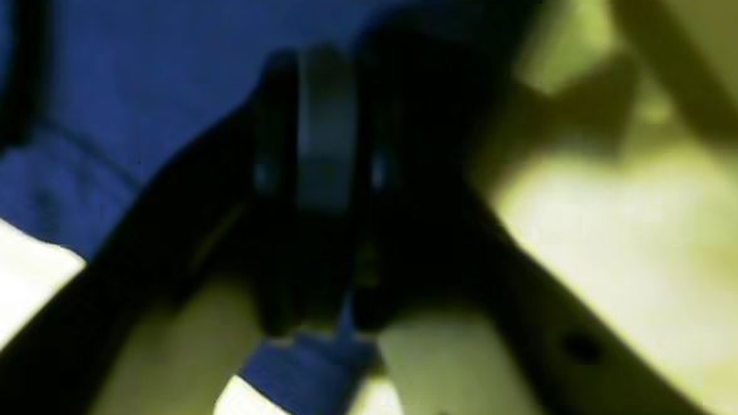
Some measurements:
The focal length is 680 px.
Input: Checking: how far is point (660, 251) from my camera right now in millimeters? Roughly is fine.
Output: 132 mm
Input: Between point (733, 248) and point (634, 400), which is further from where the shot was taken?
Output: point (733, 248)
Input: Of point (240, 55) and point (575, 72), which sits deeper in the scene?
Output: point (240, 55)
